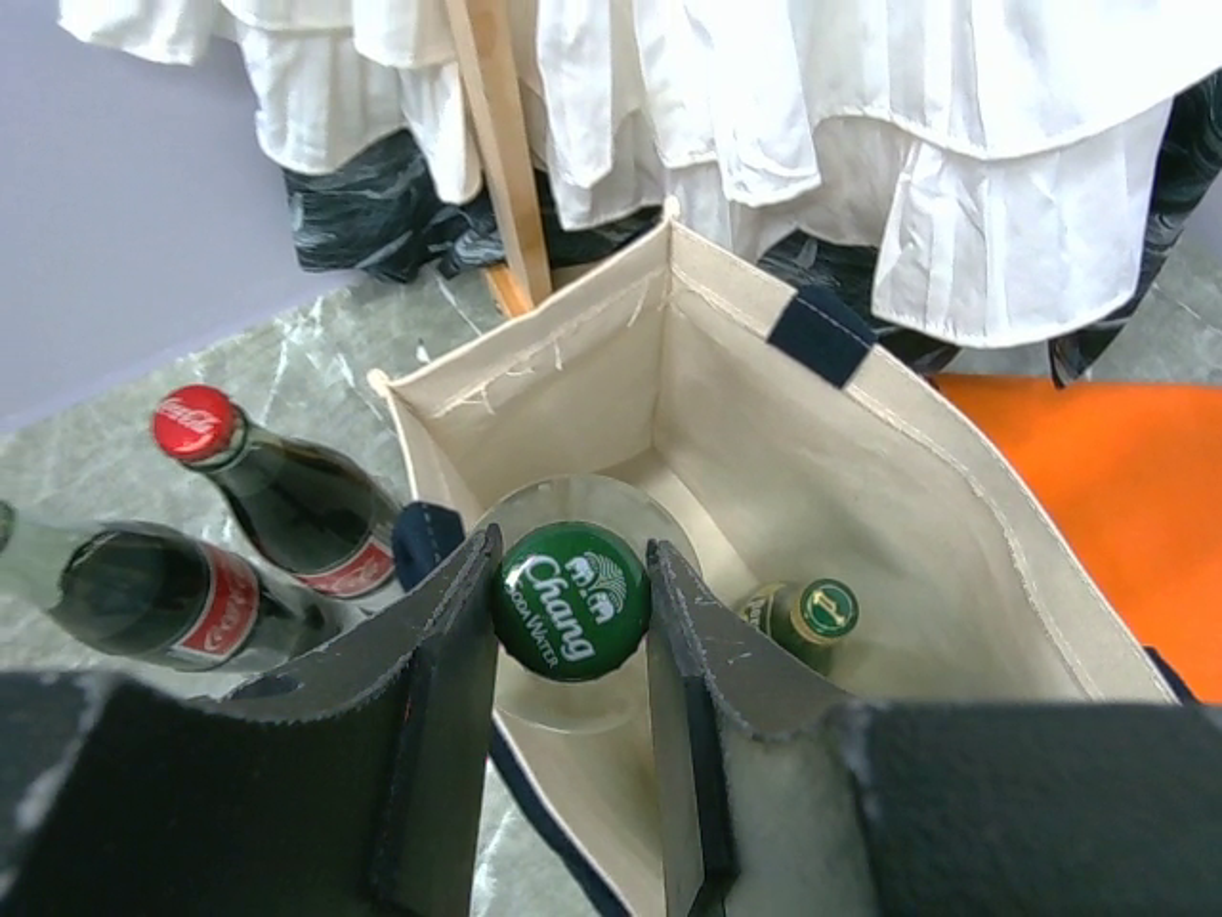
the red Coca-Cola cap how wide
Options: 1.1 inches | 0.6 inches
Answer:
1.1 inches
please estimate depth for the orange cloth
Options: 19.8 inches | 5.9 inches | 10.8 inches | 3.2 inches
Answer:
19.8 inches
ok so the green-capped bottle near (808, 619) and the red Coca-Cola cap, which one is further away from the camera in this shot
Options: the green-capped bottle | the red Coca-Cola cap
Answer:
the green-capped bottle
